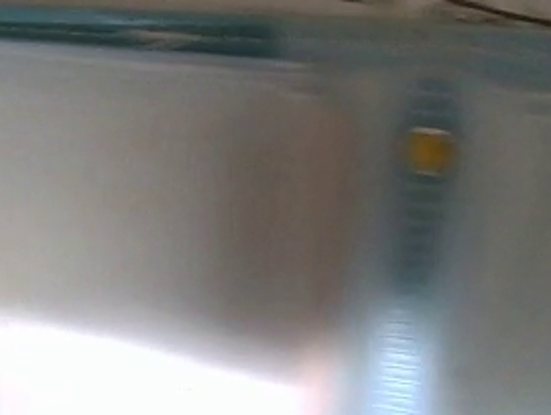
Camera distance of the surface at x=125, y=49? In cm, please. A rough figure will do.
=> Close to 10 cm.
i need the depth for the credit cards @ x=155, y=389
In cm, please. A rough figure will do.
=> Its depth is about 12 cm.
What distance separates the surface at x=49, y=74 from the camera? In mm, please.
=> That's 105 mm.
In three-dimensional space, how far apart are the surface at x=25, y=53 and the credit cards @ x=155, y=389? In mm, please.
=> The distance is about 53 mm.
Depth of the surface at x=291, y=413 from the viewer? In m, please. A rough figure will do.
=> I'd say 0.12 m.
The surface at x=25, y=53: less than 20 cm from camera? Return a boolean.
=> true
